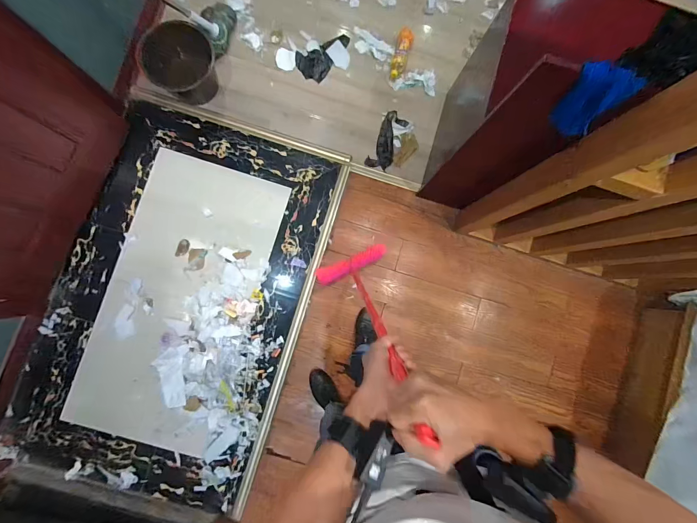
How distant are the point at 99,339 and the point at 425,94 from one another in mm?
1730

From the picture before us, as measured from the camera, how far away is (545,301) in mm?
1413

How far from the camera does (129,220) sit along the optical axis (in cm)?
130.9

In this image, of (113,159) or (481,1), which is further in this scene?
(481,1)

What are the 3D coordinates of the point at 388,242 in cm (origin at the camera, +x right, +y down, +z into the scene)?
(17.8, -8.2, 137.8)

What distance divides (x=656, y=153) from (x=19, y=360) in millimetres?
2013

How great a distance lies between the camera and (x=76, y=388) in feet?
4.081

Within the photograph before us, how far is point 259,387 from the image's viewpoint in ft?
4.302

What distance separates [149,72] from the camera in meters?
1.290

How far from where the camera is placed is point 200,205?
1346mm

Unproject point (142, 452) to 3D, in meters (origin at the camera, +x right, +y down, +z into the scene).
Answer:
(-0.820, 0.764, 1.248)

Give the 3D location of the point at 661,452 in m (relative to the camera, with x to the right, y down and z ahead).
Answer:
(1.141, 0.696, 1.140)

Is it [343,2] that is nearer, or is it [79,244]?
[79,244]

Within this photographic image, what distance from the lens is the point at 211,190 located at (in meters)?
1.341

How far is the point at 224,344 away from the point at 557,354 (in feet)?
4.757

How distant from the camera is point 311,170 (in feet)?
4.578

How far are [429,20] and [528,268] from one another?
1.243 metres

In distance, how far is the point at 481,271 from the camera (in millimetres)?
1397

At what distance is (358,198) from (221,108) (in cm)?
72.5

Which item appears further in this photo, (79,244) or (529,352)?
(529,352)

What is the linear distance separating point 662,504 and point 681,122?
1.974ft
